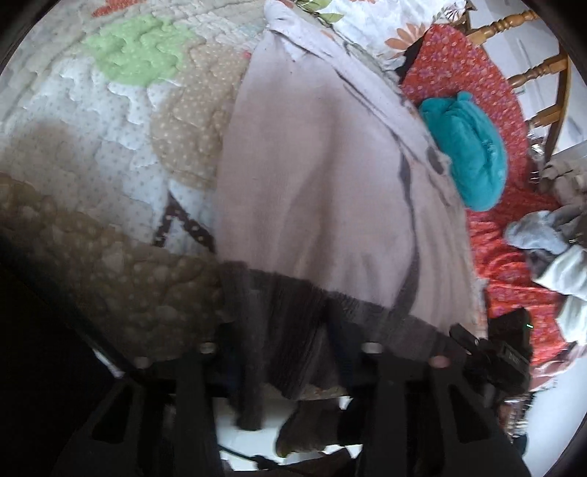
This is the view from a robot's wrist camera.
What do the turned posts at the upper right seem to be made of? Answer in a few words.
Brown wood
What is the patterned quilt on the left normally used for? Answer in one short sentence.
It is used to cover a bed and keep people warm.
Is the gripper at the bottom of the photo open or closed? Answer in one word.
Open
At what distance from the camera does the patchwork quilt located at (120, 110) appear, in mm?
67 mm.
